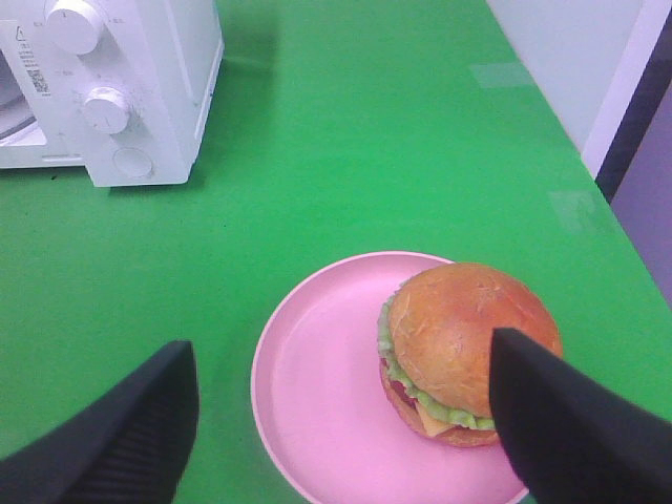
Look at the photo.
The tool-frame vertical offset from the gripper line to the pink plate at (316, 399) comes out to 17.7 cm down.
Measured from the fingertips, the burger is 20.0 cm away.
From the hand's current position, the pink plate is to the left.
